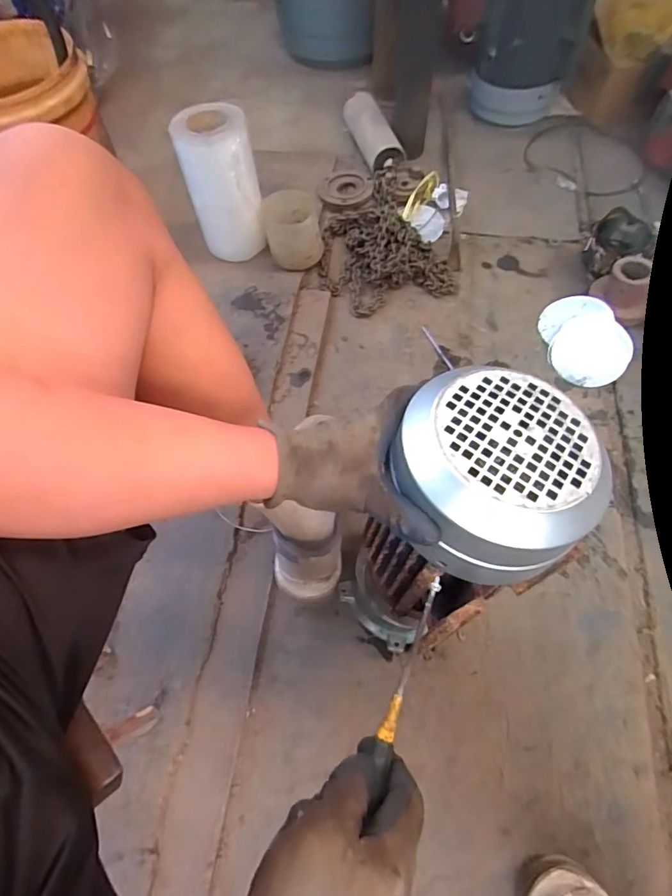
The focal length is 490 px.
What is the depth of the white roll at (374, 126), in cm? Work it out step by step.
Edge pixels: (358, 91), (397, 163)
True size ~ 19.0 cm
Size in the image = sqrt((397 - 358)**2 + (163 - 91)**2) = 82 px
Distance from the camera = focal length * true size / size in the image = 490 * 19.0 / 82 = 113.5 cm
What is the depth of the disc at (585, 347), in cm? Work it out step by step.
Edge pixels: (547, 352), (633, 352)
True size ~ 15.7 cm
Size in the image = 633 - 547 = 86 px
Distance from the camera = focal length * true size / size in the image = 490 * 15.7 / 86 = 89.5 cm
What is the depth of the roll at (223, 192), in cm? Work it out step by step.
Edge pixels: (202, 103), (236, 262)
True size ~ 32.5 cm
Size in the image = sqrt((236 - 202)**2 + (262 - 103)**2) = 163 px
Distance from the camera = focal length * true size / size in the image = 490 * 32.5 / 163 = 97.7 cm
